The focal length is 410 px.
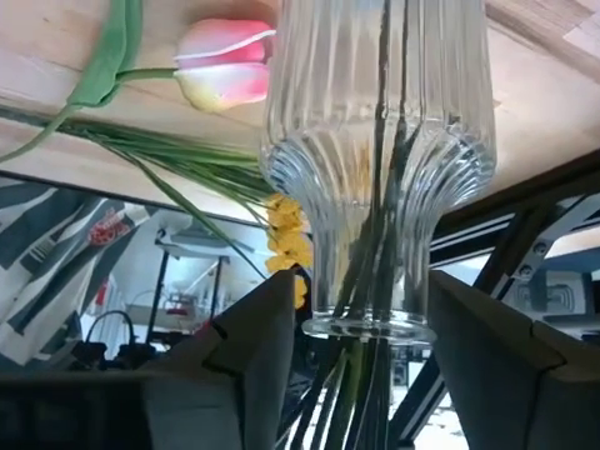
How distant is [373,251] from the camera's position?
0.303 feet

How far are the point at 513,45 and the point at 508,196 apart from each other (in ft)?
0.503

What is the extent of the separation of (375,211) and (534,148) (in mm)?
197

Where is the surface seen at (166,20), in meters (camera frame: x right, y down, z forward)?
(-0.056, -0.087, 0.176)

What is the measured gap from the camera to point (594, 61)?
0.552 ft

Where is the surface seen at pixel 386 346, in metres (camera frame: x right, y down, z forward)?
(0.020, 0.028, 0.092)

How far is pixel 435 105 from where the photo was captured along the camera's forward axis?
0.094 m

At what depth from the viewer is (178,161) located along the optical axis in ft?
0.925

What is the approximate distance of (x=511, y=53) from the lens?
17.0cm

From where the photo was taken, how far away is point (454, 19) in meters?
0.102

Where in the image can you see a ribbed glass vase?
[376,125]

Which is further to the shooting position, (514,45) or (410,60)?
(514,45)

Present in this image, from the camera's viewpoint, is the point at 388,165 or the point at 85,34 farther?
the point at 85,34

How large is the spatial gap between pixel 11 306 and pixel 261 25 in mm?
837

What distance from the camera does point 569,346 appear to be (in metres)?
0.063

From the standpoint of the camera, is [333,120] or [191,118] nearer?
[333,120]

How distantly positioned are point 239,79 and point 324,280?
109mm

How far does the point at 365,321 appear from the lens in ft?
0.291
